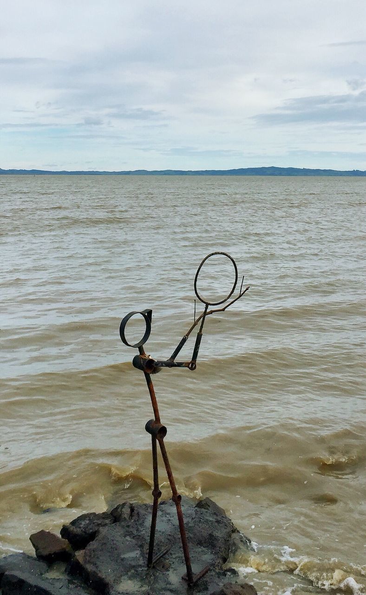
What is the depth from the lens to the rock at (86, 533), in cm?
310.4
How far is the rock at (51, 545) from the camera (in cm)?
300.4
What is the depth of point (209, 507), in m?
3.475
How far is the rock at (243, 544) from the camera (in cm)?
327.7
